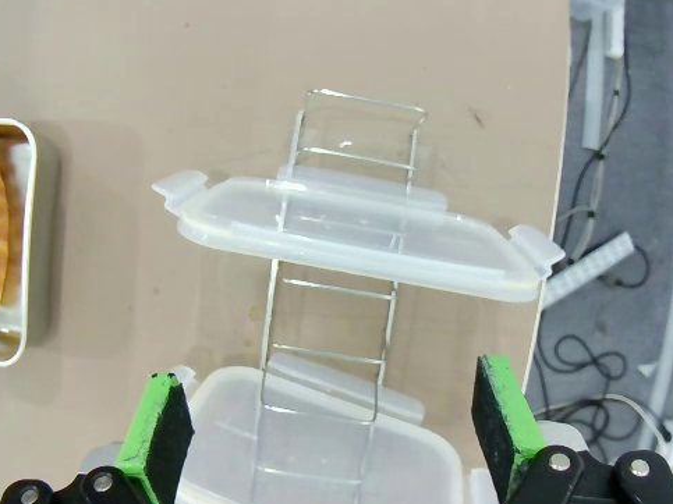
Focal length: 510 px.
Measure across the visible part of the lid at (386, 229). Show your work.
True size: about 22.2 cm
Edge pixels: (153, 187), (555, 261)
Size in pixels = sqrt((555 - 153)^2 + (261 - 187)^2) = 409 px
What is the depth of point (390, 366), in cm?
38.3
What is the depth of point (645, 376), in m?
1.361
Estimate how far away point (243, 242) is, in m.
0.215
